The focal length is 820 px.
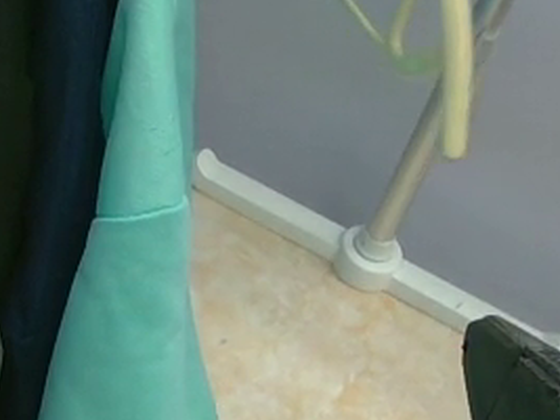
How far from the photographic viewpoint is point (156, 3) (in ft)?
0.712

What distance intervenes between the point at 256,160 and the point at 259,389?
0.848 feet

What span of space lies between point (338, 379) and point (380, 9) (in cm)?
29.7

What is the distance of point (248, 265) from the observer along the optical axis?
0.710 m

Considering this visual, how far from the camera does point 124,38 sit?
0.219 m

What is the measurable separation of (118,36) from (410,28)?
0.480 metres

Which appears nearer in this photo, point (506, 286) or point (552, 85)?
point (552, 85)

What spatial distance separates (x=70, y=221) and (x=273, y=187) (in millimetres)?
590

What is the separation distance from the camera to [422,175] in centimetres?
65.4

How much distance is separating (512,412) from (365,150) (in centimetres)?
62.7

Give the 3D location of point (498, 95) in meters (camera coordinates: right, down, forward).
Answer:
(0.173, -0.091, 0.668)

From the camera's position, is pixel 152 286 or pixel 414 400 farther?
pixel 414 400

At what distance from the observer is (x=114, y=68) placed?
0.223 metres

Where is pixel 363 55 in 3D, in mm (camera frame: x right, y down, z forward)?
(70, -129, 700)

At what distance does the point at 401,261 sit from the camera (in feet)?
2.440

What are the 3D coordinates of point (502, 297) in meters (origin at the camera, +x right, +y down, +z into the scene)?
(0.207, 0.082, 0.779)

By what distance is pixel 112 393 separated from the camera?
0.787 feet

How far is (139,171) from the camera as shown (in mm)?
219

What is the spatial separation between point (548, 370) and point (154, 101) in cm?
13.4

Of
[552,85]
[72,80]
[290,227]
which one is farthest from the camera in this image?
[290,227]

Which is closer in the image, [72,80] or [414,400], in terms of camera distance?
[72,80]

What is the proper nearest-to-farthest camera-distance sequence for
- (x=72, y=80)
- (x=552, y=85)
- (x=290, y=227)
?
(x=72, y=80), (x=552, y=85), (x=290, y=227)

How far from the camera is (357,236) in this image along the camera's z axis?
0.726 m
